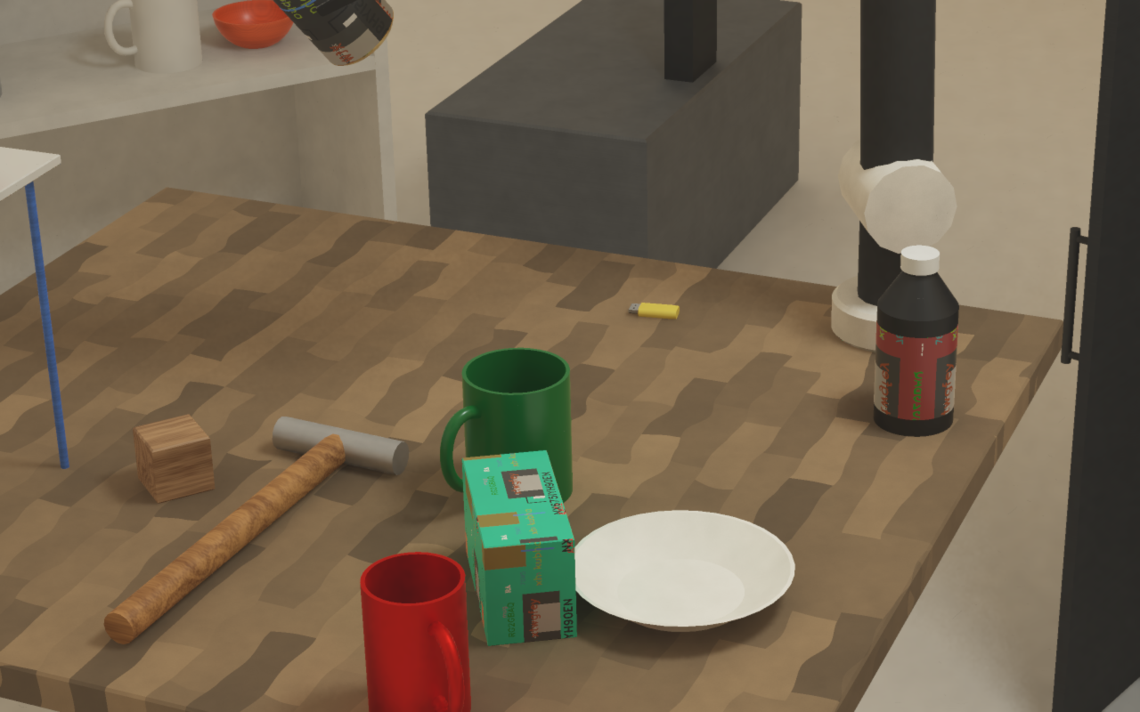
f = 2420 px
**What's the actual width across the bottle? Report lengths in m. Leave out the unit.**
0.06

**In the real world, how wide is the cube at (174, 458)? Report lengths in m. Leave out the unit.**
0.06

**Report the point-to-point distance between the cube at (174, 458) and the box at (519, 548). Report lengths in m. Leave out the unit.**
0.35

**Give the depth of the cube at (174, 458) relative to the camera. Report lengths in m. Leave out the unit.**
1.86

